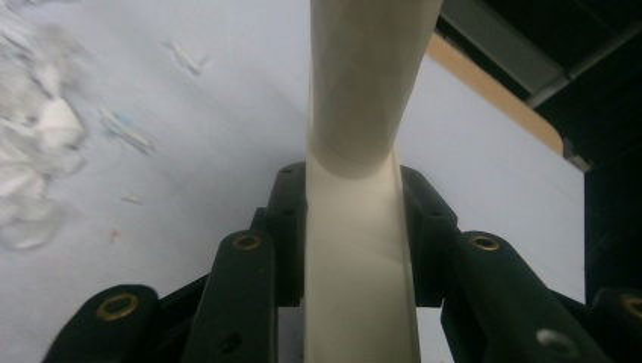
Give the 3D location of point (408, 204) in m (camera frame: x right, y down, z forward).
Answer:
(0.024, 0.006, 0.090)

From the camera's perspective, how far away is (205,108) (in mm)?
196

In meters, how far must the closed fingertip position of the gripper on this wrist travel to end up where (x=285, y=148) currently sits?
0.102

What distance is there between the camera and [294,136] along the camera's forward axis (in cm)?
21.4

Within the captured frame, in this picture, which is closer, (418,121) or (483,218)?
(483,218)

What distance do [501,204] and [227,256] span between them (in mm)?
260

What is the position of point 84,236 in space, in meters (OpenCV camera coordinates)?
(-0.102, 0.024, 0.140)

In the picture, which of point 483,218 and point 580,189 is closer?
point 483,218

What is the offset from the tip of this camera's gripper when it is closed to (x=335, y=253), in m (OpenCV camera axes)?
(-0.005, 0.011, -0.030)

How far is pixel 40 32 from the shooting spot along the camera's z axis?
0.177m

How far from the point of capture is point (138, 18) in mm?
208

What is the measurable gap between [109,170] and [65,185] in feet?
0.060

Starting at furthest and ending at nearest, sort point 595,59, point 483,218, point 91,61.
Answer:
point 595,59
point 483,218
point 91,61

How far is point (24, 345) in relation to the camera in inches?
4.63

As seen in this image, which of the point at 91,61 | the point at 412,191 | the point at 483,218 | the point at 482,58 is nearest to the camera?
the point at 412,191

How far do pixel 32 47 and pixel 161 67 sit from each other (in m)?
0.060

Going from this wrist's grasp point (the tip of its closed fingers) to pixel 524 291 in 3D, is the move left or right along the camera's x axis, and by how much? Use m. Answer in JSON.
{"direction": "right", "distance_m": 0.027}

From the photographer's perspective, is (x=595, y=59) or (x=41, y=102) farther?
(x=595, y=59)

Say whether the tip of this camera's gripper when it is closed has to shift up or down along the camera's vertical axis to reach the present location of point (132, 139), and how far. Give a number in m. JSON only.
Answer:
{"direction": "up", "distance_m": 0.028}

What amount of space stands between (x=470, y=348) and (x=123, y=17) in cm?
24.6

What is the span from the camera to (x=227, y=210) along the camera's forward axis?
172mm

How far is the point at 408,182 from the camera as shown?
3.80 inches

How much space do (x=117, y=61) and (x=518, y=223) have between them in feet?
1.001

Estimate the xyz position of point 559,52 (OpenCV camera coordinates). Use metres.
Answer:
(0.945, -0.511, 1.291)

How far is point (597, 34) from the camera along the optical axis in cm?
119.4

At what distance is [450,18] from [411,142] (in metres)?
1.464

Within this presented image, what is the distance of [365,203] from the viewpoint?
0.091 m
